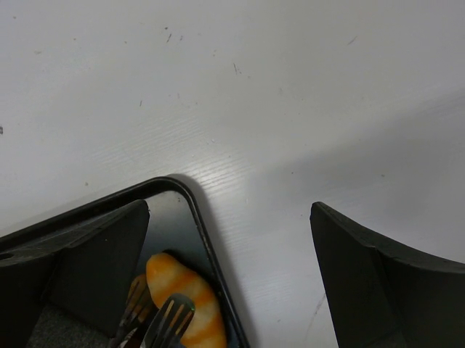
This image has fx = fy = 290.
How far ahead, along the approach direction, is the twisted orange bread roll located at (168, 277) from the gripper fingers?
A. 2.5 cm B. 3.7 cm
A.
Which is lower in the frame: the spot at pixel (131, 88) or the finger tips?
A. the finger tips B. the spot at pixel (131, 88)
A.
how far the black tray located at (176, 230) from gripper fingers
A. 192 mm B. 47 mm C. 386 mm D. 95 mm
A.
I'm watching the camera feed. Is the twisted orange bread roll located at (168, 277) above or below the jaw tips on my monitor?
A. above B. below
B.
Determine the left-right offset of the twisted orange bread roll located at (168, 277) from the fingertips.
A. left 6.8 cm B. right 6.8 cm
A.
